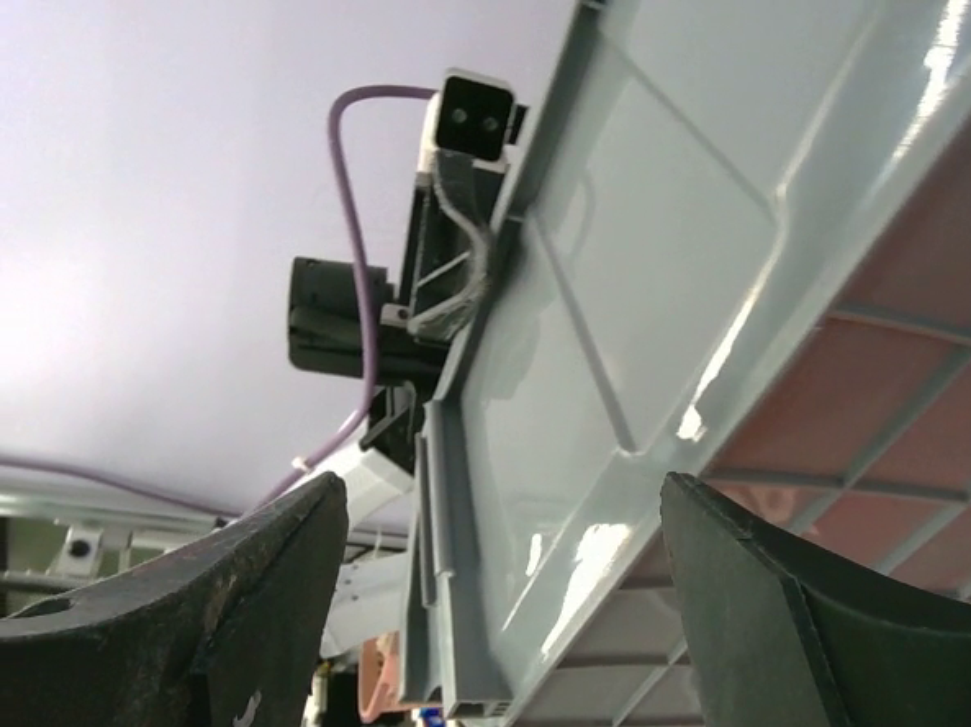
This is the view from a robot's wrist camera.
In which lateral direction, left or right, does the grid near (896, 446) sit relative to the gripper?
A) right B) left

A)

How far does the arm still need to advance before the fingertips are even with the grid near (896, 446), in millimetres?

6 mm.

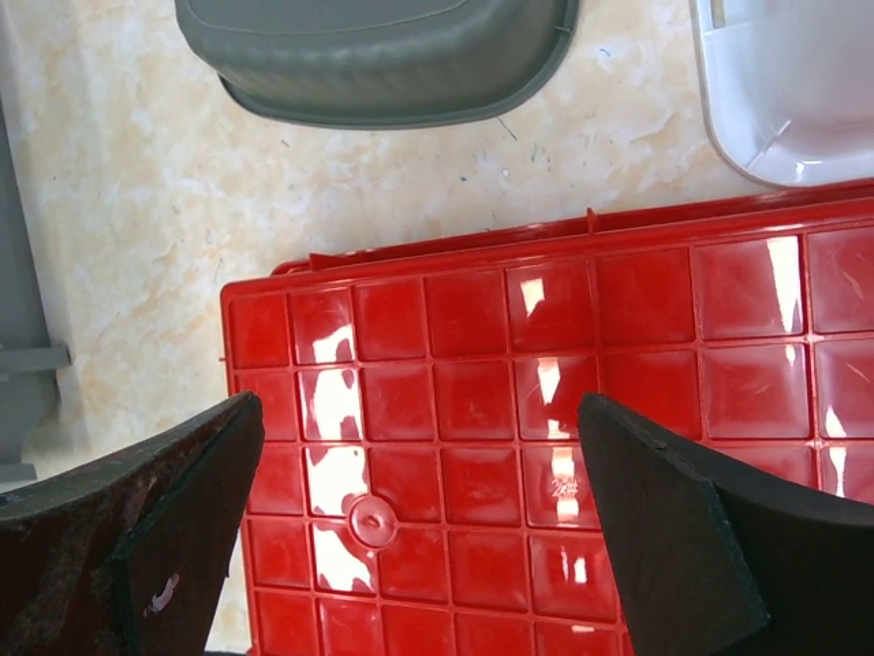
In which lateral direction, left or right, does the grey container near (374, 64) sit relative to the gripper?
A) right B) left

B)

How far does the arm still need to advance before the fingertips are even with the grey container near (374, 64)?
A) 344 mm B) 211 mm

B)

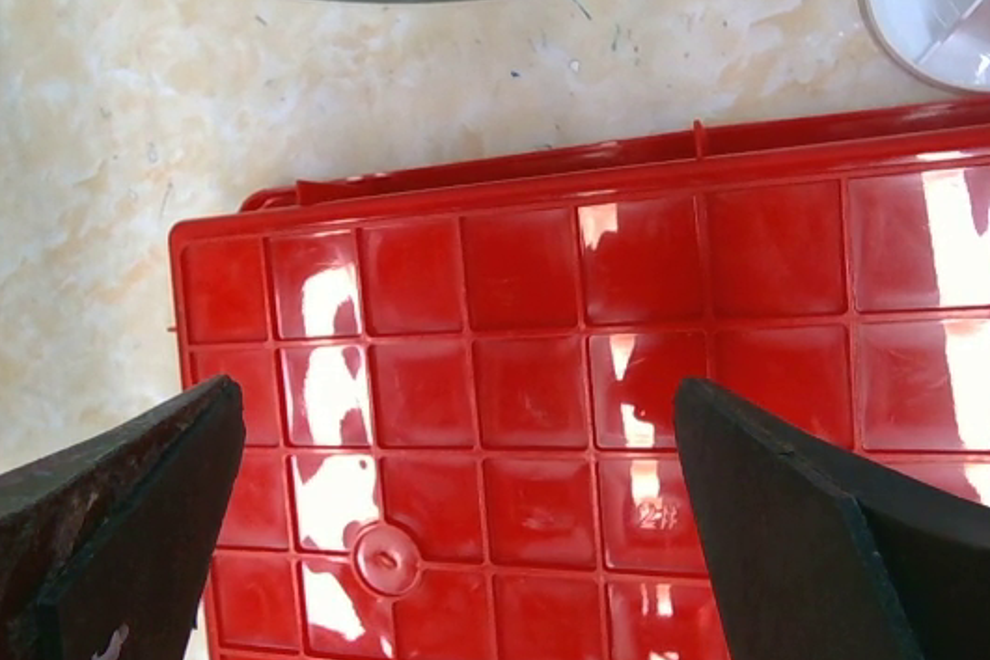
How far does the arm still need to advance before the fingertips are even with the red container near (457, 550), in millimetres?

14 mm.

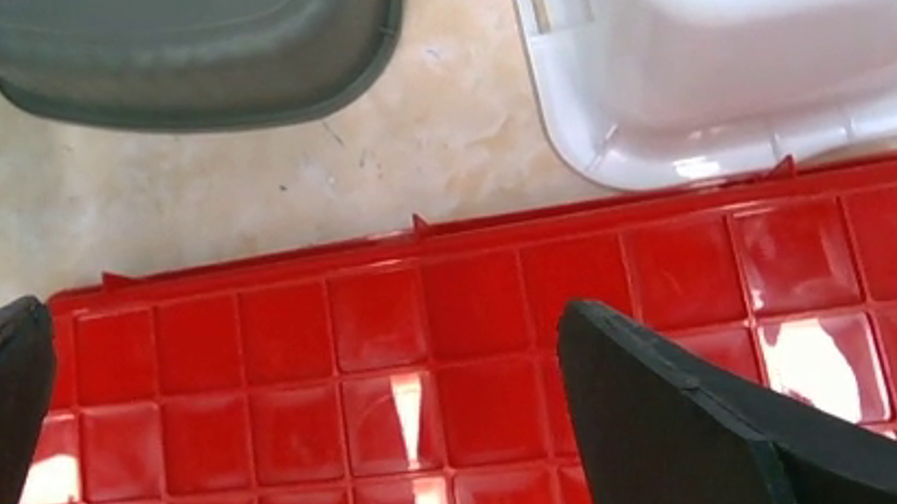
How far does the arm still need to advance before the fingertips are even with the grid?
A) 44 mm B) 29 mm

A)

